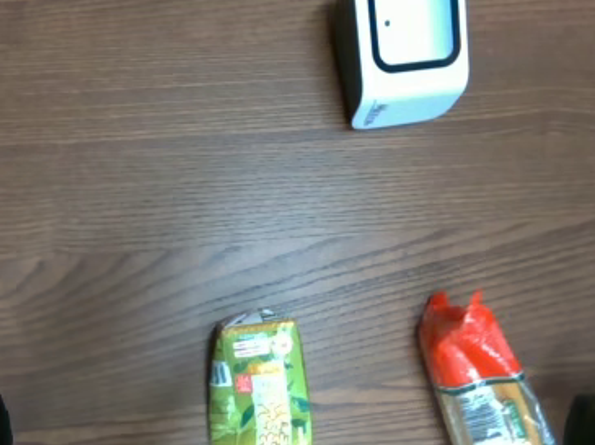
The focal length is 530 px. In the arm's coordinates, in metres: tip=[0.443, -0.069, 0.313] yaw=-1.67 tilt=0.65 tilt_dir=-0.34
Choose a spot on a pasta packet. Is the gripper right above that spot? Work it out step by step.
Pasta packet: at (496, 422)
Where the gripper would land: (201, 348)
Offset right in the image ~ 0.213 m
Offset up in the image ~ -0.050 m
Image right, in the arm's axes = (cos(yaw), sin(yaw)) = (cos(-1.67), sin(-1.67)) = (-0.099, -0.995)
Image up, in the arm's axes = (-sin(yaw), cos(yaw)) = (0.995, -0.099)
Move = offset right * image right + offset up * image up = 0.213 * (-0.099, -0.995) + (-0.050) * (0.995, -0.099) = (-0.071, -0.207) m
New position = tip + move = (0.443, -0.069) + (-0.071, -0.207) = (0.372, -0.276) m
Length of the move = sqrt((-0.071)**2 + (-0.207)**2) = 0.219 m
Lined up (within 0.02 m)? 0.219 >= 0.02, so no
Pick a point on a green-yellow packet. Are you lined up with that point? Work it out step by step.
Green-yellow packet: at (261, 422)
Where the gripper would land: (201, 348)
Offset right in the image ~ 0.042 m
Offset up in the image ~ -0.049 m
Image right, in the arm's axes = (cos(yaw), sin(yaw)) = (cos(-1.67), sin(-1.67)) = (-0.099, -0.995)
Image up, in the arm's axes = (-sin(yaw), cos(yaw)) = (0.995, -0.099)
Move = offset right * image right + offset up * image up = 0.042 * (-0.099, -0.995) + (-0.049) * (0.995, -0.099) = (-0.053, -0.037) m
New position = tip + move = (0.443, -0.069) + (-0.053, -0.037) = (0.390, -0.106) m
Length of the move = sqrt((-0.053)**2 + (-0.037)**2) = 0.065 m
Lined up (within 0.02 m)? 0.065 >= 0.02, so no
